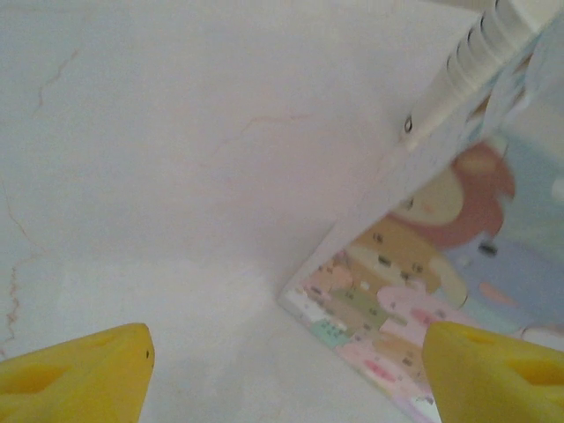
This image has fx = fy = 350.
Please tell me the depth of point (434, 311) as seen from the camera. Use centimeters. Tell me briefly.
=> From the lens, point (434, 311) is about 17.3cm away.
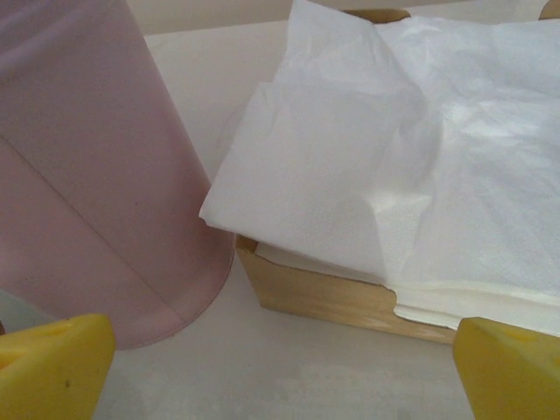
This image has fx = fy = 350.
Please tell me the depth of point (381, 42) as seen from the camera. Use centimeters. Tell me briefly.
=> From the lens, point (381, 42) is about 22.3cm away.
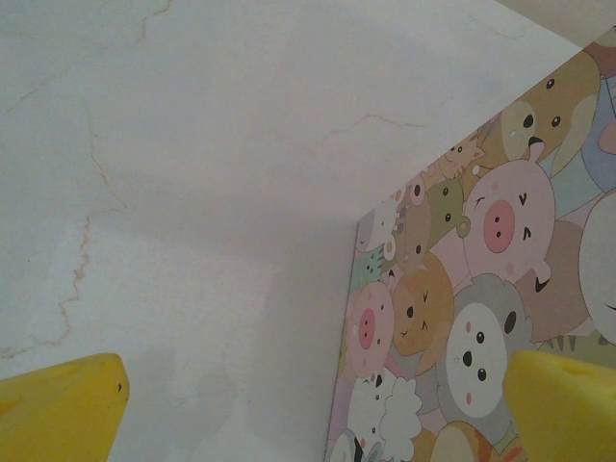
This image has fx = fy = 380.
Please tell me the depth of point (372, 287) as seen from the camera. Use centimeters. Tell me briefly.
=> From the lens, point (372, 287) is about 26.7cm away.
